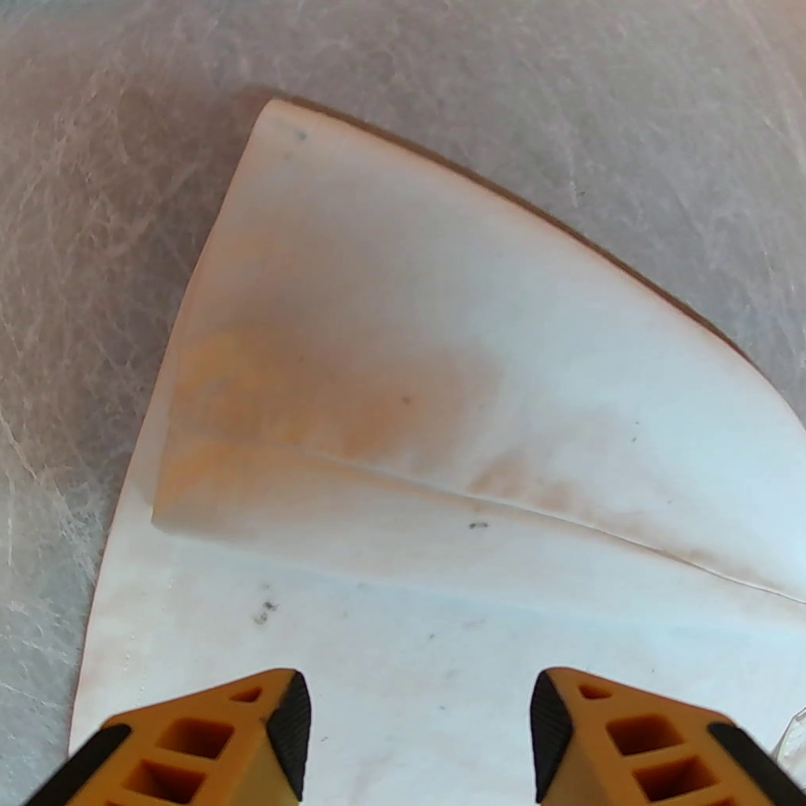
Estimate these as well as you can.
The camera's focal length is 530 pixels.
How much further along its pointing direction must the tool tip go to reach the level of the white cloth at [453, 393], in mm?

75

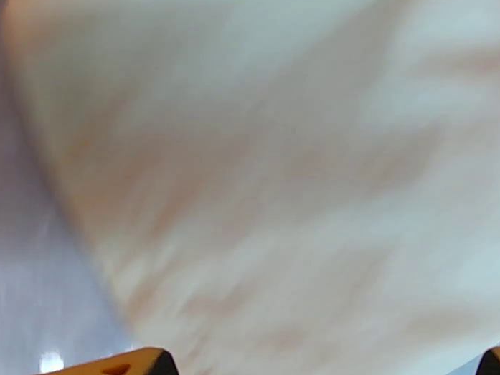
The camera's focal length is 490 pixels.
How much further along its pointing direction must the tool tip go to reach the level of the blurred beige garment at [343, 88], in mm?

115

